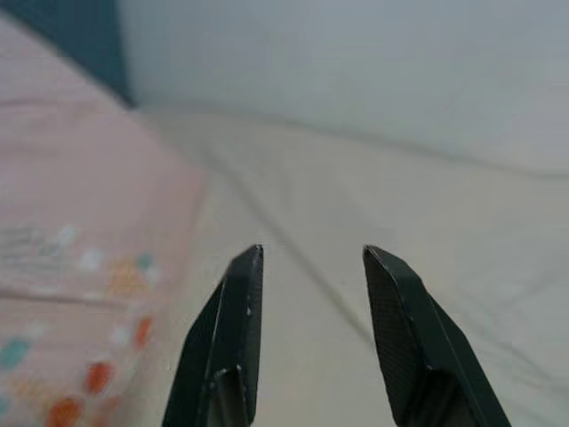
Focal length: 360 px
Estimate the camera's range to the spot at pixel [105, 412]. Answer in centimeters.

29.1 cm

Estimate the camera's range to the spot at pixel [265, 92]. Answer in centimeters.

86.7 cm

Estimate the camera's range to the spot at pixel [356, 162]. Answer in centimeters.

83.2 cm

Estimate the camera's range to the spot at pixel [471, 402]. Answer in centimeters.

6.2 cm

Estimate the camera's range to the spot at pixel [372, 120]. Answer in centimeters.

86.1 cm

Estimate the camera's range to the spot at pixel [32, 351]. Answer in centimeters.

26.7 cm

